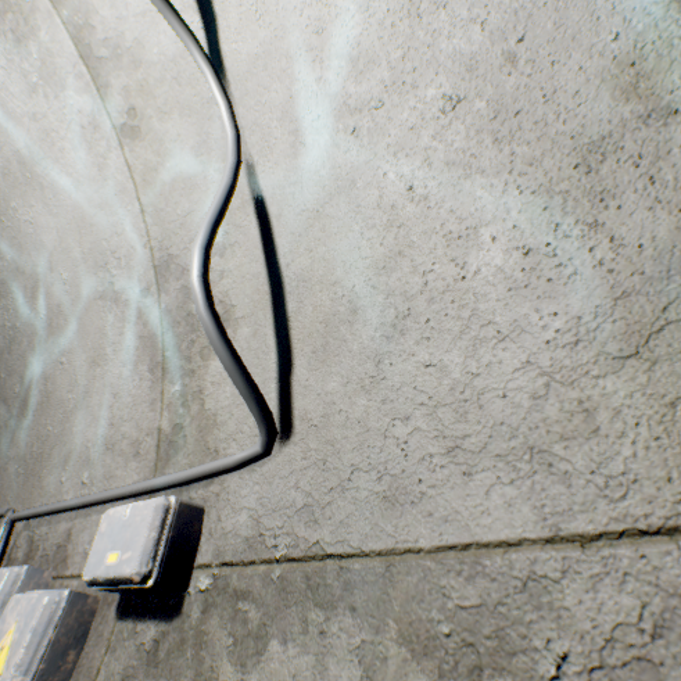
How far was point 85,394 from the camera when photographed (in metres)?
1.90

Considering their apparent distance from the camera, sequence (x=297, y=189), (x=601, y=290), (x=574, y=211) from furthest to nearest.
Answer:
1. (x=297, y=189)
2. (x=574, y=211)
3. (x=601, y=290)

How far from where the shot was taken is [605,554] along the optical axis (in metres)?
0.59

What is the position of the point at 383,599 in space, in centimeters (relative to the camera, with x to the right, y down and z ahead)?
(7, 45, 75)

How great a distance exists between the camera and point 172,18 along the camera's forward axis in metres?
1.36

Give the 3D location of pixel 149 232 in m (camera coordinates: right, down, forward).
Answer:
(-0.73, -0.41, 1.72)

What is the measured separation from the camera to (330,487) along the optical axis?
3.11ft

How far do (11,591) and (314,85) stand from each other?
1.86 m

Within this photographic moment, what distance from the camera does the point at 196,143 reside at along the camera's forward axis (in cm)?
155

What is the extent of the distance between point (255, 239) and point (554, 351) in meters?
0.94

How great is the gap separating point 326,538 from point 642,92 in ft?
3.36

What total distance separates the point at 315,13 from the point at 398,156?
518 mm

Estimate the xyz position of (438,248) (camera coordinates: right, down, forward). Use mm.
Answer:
(217, -199, 993)

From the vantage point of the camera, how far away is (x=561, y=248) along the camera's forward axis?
2.72ft

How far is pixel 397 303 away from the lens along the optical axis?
1.02 metres

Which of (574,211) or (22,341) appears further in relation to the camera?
(22,341)

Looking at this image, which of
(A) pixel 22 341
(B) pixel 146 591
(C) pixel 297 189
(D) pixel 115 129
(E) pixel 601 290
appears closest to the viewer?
(E) pixel 601 290

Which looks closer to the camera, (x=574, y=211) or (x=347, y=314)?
(x=574, y=211)

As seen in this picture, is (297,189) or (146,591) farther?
(297,189)

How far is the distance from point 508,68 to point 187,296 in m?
1.14

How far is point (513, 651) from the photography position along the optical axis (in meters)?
0.60

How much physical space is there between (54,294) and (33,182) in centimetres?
51

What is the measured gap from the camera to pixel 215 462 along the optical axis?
117 cm
